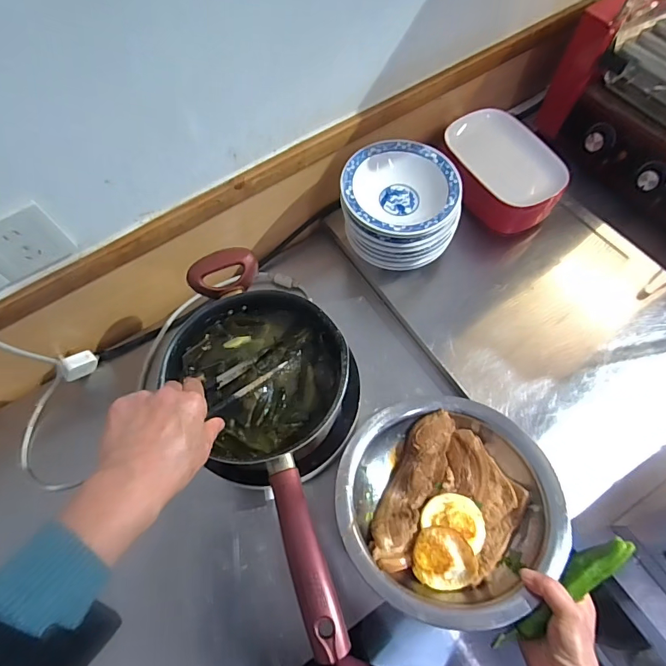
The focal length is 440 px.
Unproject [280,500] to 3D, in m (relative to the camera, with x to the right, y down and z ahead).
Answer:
(-0.054, 0.173, 0.451)

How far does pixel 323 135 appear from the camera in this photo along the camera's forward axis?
63.2 centimetres

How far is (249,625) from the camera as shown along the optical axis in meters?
0.56

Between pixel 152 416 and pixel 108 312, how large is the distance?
39.1 cm

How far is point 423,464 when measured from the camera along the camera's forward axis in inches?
22.42

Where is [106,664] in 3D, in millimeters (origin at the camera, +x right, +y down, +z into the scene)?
(-281, 412, 543)

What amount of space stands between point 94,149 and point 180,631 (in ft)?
2.55

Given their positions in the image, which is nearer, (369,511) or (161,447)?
(161,447)

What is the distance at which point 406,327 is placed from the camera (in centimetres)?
69.1

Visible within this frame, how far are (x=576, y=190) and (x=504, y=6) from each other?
32.8 cm

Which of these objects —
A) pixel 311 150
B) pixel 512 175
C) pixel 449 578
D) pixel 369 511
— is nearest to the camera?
pixel 449 578

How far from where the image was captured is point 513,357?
26.64 inches

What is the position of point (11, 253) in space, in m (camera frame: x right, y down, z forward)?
(-0.365, -0.091, 0.496)

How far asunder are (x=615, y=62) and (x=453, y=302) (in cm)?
43.0

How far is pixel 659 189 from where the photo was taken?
0.68 meters

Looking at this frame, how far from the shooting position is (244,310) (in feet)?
1.85

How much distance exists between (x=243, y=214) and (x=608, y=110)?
1.993 ft

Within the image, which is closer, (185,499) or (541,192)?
(185,499)

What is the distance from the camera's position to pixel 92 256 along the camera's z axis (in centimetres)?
55.7

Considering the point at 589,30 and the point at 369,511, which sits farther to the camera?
the point at 589,30

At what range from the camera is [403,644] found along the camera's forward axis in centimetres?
113.4

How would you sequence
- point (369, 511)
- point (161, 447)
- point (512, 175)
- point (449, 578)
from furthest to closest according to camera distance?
point (512, 175) → point (369, 511) → point (449, 578) → point (161, 447)

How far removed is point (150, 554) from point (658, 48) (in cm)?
102.5
